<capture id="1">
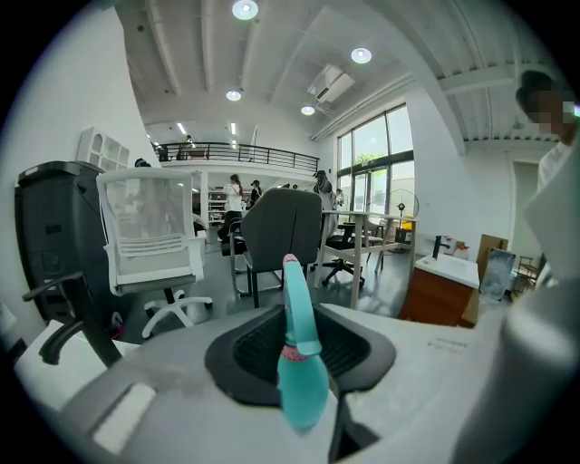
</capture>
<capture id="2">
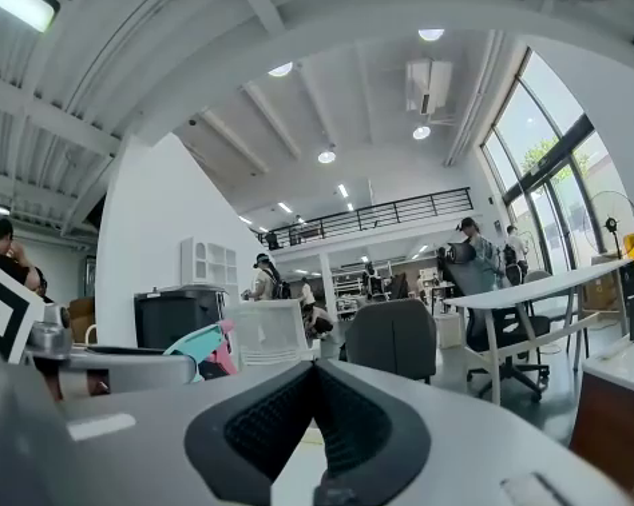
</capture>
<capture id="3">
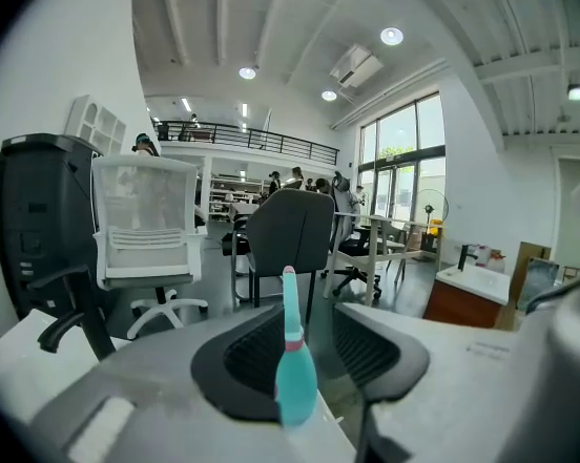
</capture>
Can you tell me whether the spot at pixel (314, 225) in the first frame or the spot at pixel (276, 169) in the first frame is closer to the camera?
the spot at pixel (314, 225) in the first frame
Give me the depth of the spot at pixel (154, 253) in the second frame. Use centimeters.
201.6 centimetres
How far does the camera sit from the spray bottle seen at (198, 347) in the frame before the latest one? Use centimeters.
16.1 centimetres
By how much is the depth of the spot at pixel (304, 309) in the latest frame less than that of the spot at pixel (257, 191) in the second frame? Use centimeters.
559.5 centimetres
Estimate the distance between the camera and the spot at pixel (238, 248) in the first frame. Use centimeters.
98.8 centimetres
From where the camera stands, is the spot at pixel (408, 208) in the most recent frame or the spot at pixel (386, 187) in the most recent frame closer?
the spot at pixel (408, 208) in the most recent frame
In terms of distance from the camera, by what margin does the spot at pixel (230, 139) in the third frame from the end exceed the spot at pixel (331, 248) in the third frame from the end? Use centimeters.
349.2 centimetres
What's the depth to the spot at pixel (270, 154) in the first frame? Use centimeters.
482.1 centimetres
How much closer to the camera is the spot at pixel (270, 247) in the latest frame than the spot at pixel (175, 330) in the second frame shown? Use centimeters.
43.3 centimetres
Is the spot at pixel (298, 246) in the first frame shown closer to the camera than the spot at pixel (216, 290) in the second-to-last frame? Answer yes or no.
yes
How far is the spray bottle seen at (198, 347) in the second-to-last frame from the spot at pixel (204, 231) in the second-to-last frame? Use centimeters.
334.3 centimetres
